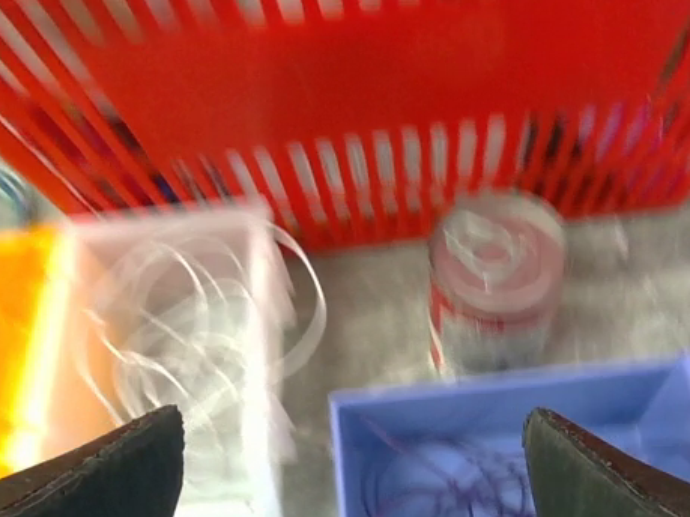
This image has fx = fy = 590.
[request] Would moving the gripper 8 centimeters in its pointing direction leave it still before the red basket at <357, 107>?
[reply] yes
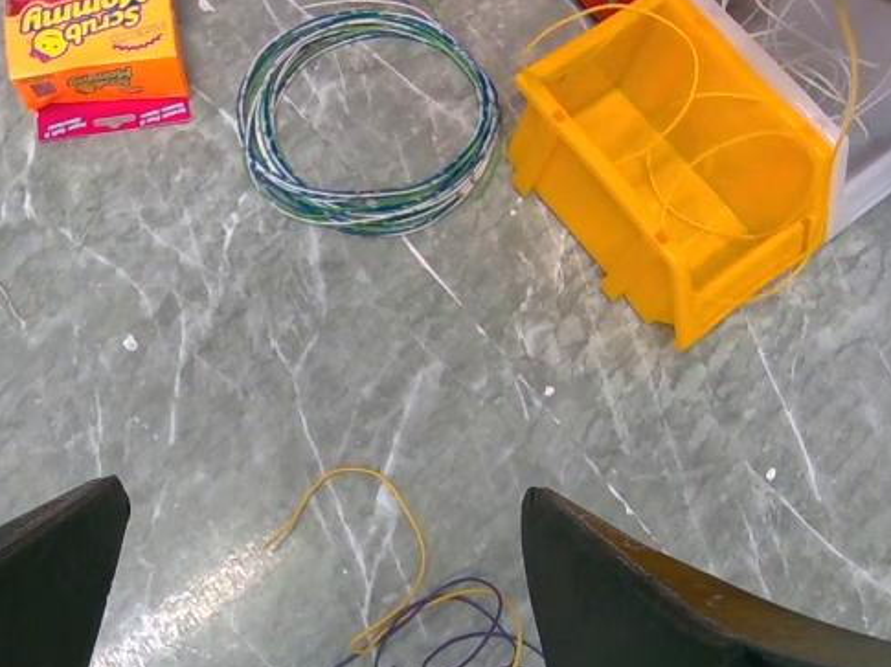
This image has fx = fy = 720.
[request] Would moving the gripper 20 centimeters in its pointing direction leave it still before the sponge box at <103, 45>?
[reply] yes
